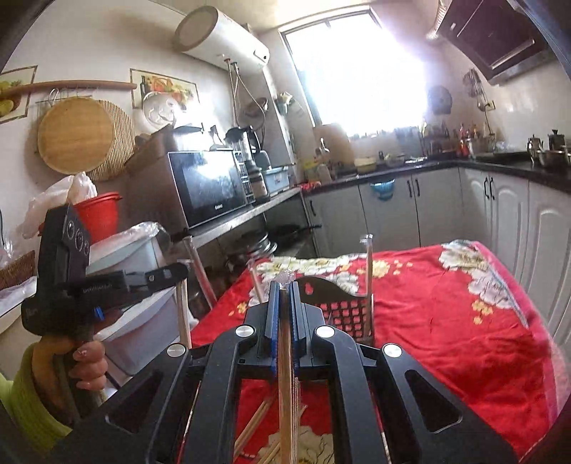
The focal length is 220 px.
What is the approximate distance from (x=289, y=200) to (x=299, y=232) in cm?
34.7

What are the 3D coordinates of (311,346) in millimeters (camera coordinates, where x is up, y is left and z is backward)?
(-41, -10, -73)

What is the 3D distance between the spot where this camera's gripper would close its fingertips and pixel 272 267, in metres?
0.59

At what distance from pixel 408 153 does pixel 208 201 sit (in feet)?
5.99

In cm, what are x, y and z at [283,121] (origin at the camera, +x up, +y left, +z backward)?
(105.7, 0.4, -185.8)

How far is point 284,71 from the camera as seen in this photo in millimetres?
1839

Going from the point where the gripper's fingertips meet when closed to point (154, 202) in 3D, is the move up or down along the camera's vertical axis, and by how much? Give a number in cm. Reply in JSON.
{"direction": "up", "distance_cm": 14.6}

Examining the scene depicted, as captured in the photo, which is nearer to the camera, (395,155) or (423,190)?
(423,190)

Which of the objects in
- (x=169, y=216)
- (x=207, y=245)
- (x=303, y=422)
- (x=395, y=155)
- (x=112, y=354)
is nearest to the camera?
(x=303, y=422)

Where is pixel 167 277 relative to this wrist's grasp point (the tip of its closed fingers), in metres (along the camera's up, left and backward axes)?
(-0.003, 0.109, -0.053)

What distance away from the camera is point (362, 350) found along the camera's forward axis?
0.07m

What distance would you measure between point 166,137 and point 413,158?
6.243ft

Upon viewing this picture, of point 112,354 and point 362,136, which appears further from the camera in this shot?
point 362,136

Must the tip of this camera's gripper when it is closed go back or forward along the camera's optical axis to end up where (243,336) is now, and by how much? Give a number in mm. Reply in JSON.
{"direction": "back", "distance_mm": 55}

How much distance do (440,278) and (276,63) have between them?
245.1 cm

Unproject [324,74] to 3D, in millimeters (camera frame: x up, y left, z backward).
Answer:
(1679, -434, -1825)

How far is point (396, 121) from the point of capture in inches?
66.73

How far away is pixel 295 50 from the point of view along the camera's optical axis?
1830 mm

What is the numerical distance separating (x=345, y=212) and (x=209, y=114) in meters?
1.24

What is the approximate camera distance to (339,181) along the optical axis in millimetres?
1572

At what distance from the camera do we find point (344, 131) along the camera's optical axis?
1.89 meters

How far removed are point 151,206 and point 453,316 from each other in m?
0.89

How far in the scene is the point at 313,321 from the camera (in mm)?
89

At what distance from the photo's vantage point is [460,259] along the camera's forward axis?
16.33 inches

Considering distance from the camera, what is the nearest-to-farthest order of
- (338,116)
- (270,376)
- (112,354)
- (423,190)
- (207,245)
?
(270,376)
(112,354)
(207,245)
(423,190)
(338,116)

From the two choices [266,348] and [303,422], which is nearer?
[266,348]

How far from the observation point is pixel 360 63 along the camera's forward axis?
1631mm
